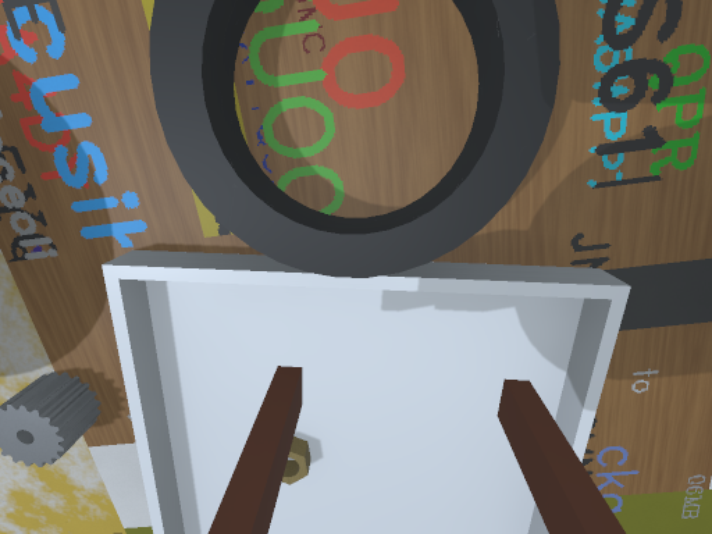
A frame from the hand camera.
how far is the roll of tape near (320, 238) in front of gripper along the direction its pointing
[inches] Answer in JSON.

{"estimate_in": 0.9}

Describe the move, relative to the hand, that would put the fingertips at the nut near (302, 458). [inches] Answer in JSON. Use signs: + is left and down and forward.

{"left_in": 1.3, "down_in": 2.3, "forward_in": 1.4}

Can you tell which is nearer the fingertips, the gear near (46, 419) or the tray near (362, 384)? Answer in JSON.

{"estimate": "tray"}

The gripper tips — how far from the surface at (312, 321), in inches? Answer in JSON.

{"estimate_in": 2.1}

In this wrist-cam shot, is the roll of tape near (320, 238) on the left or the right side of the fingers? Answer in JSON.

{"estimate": "left"}

